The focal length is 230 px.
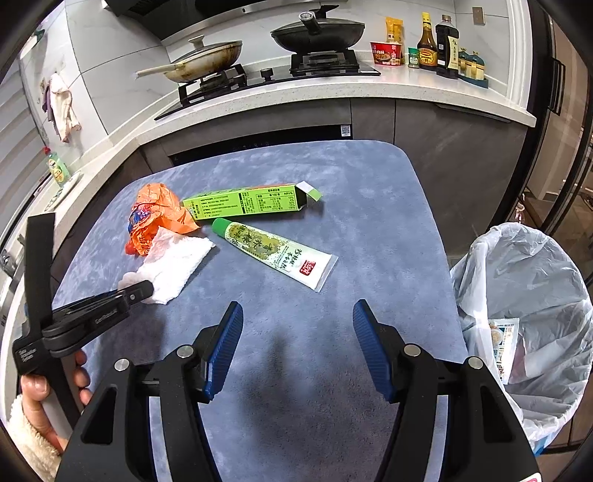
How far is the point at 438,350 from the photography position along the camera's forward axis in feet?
0.468

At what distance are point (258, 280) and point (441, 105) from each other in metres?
0.609

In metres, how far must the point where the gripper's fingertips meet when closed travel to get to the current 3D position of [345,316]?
0.063

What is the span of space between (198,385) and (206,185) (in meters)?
0.339

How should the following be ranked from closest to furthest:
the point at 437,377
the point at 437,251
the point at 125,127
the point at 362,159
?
the point at 437,377 → the point at 437,251 → the point at 362,159 → the point at 125,127

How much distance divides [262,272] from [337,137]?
0.505 m

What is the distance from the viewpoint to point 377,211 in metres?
0.244

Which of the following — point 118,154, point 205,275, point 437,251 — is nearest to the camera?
point 437,251

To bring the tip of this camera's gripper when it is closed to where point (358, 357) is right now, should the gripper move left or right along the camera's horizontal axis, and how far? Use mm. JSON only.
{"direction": "right", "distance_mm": 44}

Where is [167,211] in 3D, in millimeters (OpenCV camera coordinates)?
(-154, -45, 237)

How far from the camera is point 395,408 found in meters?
0.124

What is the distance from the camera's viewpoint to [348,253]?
0.216 m

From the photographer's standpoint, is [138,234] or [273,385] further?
[138,234]

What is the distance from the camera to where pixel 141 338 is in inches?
7.58

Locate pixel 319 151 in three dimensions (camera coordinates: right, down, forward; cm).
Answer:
(3.5, -15.8, 34.5)

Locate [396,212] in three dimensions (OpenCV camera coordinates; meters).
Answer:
(0.110, -0.041, 0.238)

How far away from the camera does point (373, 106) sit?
18.99 inches

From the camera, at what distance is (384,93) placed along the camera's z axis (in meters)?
0.435

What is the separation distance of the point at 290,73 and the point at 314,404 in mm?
820

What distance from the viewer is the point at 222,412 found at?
14.1cm

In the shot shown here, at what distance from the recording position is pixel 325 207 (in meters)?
0.260

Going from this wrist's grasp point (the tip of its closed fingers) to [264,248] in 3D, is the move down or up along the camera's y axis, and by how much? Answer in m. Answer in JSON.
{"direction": "up", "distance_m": 0.037}

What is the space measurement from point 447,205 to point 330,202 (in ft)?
2.214

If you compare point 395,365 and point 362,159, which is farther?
point 362,159

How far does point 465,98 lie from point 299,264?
0.623 metres

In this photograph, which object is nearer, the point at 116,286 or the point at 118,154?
the point at 116,286

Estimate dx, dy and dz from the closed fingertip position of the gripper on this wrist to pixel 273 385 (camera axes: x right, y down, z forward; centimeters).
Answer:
(-2.0, 6.6, 2.2)
